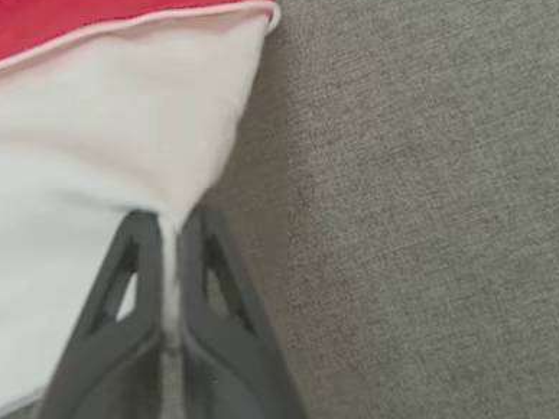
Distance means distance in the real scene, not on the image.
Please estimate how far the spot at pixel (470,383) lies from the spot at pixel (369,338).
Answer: 24 millimeters.
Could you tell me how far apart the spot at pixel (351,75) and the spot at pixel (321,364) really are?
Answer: 75 millimeters.
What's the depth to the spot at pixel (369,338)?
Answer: 172 millimeters.
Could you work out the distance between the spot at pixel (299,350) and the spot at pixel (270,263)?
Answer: 23 millimeters.
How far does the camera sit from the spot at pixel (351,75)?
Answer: 189 millimeters.
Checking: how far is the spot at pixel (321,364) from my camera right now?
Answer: 172 millimeters.
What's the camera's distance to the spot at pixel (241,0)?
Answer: 196 millimeters.
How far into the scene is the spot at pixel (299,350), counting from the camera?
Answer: 174 millimeters.
